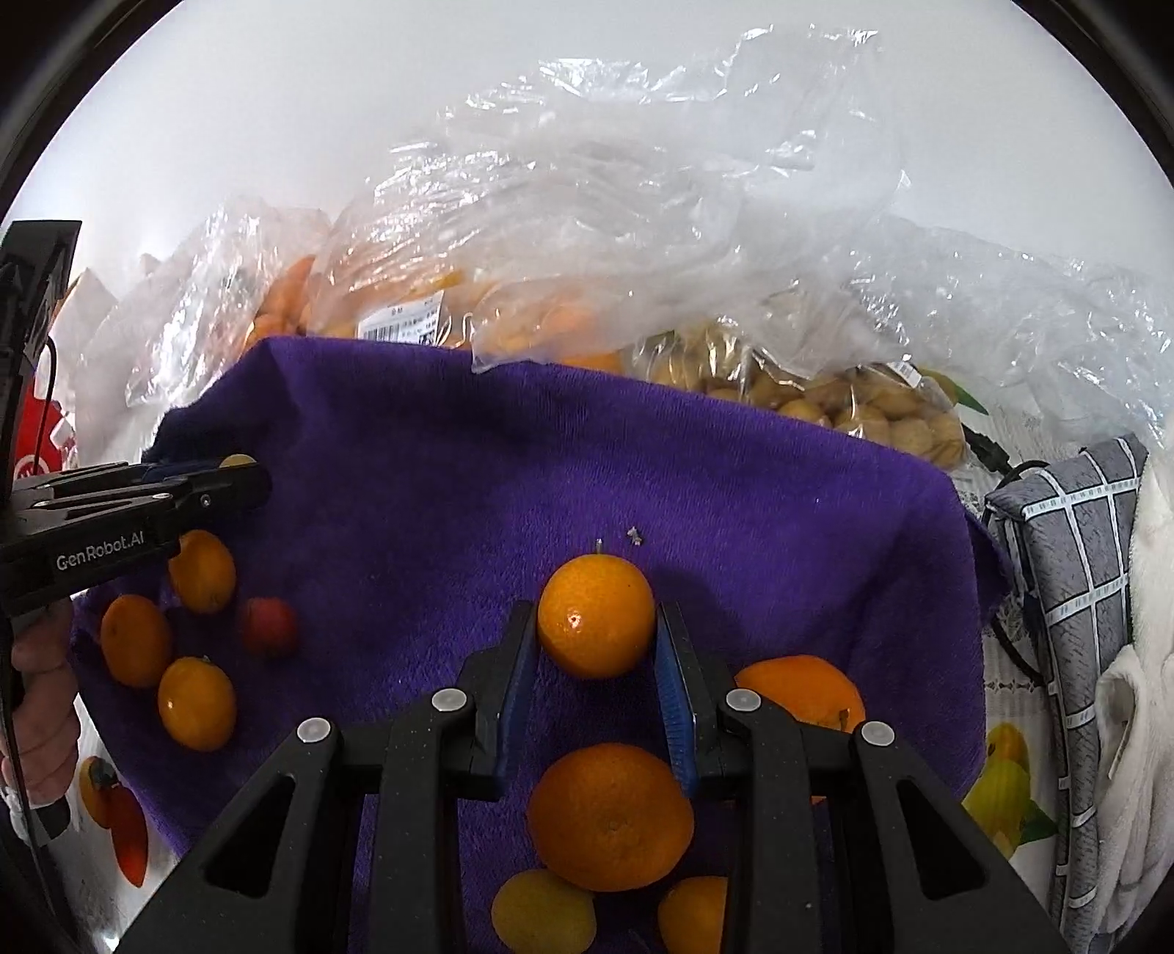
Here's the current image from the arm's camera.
the stray orange located at (x=596, y=607) width: 1 inch
the purple towel located at (x=430, y=488) camera distance: 7 inches
